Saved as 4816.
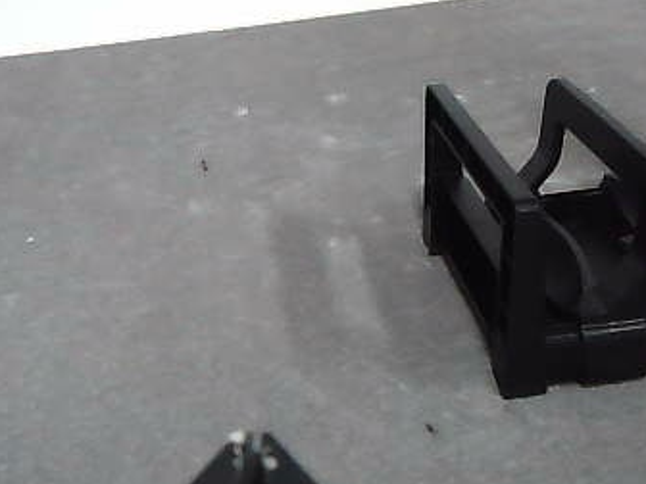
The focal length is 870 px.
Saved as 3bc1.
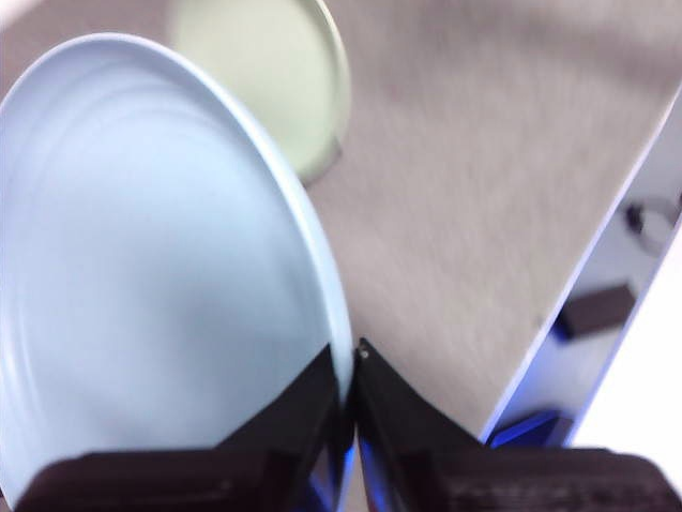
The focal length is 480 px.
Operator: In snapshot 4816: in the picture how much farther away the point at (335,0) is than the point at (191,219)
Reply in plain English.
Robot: 32.9 centimeters behind.
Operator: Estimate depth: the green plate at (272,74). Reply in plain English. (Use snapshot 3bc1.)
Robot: Around 45.4 centimeters.
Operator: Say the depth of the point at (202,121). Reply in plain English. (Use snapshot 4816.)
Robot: Roughly 59.5 centimeters from the viewpoint.
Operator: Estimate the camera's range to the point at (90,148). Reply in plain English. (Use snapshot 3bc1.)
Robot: The depth is 18.8 centimeters.
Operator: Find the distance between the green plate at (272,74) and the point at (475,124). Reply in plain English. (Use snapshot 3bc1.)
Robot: approx 21.0 centimeters
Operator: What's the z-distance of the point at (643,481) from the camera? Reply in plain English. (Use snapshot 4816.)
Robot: Depth: 28.7 centimeters.
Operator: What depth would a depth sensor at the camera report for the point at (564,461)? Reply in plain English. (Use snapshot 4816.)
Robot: About 29.6 centimeters.
